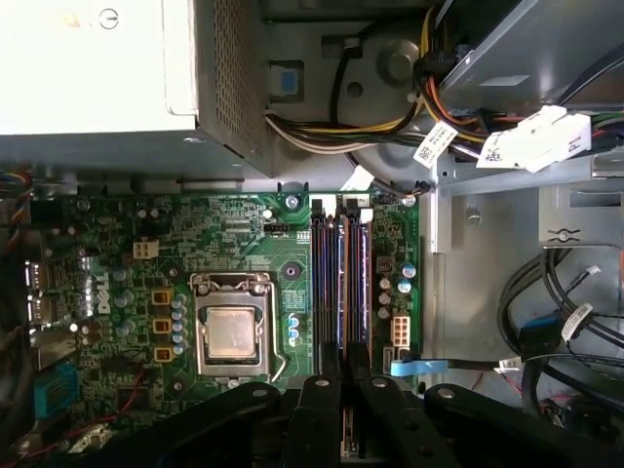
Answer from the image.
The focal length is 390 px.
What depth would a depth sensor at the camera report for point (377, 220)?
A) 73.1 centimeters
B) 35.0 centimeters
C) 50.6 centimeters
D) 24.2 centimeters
D) 24.2 centimeters
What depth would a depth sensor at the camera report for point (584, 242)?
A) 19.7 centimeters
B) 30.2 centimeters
A) 19.7 centimeters
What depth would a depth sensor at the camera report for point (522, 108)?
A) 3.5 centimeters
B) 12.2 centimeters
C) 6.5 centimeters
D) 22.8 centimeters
D) 22.8 centimeters
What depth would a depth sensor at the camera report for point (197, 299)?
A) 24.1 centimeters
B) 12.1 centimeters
A) 24.1 centimeters
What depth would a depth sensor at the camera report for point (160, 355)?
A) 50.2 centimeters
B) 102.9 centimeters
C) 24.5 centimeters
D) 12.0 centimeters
C) 24.5 centimeters
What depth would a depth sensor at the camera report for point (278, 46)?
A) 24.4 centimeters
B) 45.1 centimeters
A) 24.4 centimeters
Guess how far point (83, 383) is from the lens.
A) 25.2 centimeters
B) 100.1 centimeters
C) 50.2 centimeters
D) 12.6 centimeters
A) 25.2 centimeters
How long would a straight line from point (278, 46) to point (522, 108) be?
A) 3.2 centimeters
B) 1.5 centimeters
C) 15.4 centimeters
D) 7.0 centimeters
C) 15.4 centimeters
